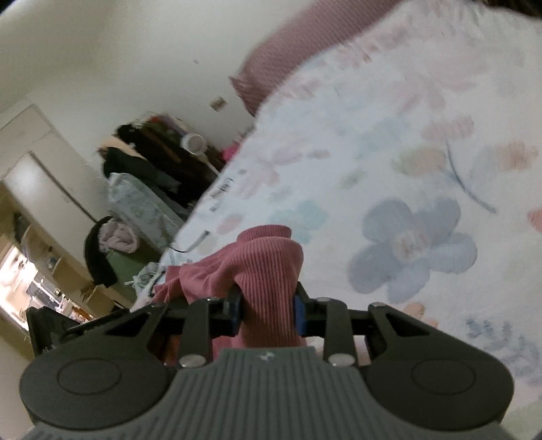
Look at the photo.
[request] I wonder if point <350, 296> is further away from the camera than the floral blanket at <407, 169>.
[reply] No
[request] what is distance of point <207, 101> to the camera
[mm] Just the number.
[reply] 2366
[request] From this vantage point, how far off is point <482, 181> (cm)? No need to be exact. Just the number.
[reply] 24
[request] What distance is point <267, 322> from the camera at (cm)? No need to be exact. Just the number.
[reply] 12
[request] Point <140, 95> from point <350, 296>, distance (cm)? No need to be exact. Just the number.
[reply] 310
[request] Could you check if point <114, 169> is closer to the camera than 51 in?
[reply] No
